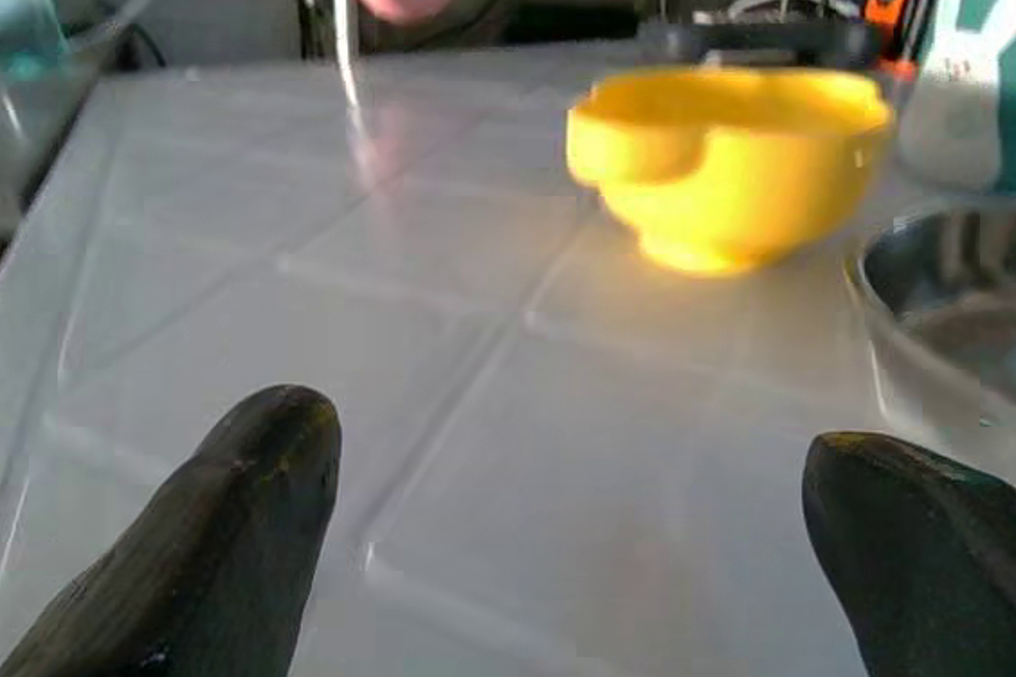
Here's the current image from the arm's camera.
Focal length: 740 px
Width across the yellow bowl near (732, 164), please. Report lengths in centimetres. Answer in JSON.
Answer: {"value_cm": 9.8}
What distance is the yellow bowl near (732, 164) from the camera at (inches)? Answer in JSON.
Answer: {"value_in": 8.9}
